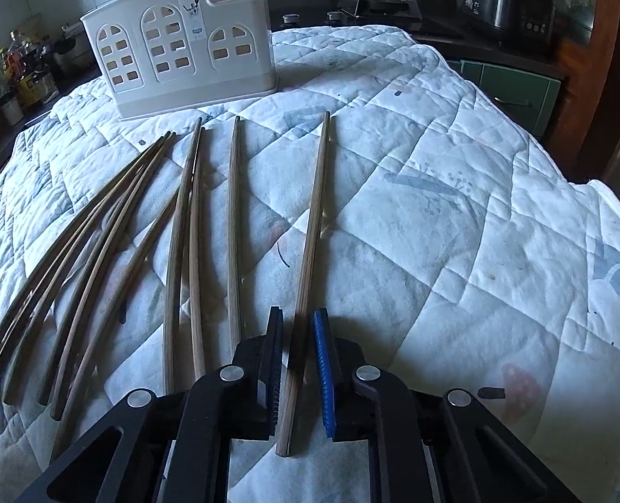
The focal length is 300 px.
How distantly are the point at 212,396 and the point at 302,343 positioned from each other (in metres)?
0.06

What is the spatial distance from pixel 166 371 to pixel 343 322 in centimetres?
8.3

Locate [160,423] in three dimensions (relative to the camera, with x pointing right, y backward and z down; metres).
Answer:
(-0.039, -0.063, 0.047)

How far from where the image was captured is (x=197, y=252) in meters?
0.15

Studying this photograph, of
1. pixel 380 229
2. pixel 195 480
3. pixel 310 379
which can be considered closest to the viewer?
pixel 195 480

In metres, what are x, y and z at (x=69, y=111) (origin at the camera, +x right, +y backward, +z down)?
(-0.425, -0.361, -0.249)

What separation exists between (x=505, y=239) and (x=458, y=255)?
38mm

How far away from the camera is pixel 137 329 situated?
5.17 inches

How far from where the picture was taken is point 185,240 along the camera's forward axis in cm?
16.2

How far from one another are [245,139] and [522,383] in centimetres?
24.6

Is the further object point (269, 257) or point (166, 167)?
point (166, 167)

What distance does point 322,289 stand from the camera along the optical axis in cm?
14.2

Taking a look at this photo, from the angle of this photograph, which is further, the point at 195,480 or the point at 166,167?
the point at 166,167

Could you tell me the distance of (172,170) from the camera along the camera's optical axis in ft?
0.68

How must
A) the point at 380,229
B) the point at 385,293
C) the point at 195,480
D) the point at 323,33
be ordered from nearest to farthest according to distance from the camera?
the point at 195,480, the point at 385,293, the point at 380,229, the point at 323,33

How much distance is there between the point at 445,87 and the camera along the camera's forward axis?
278 millimetres

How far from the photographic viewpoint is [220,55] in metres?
0.23

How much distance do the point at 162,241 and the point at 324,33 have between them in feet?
1.59

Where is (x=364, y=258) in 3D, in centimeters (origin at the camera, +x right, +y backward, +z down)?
(2.8, -15.2, 0.3)

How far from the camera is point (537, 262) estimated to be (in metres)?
0.14

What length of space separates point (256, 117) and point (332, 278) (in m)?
0.18

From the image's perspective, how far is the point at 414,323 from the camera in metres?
0.13

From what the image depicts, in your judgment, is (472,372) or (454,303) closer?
(472,372)
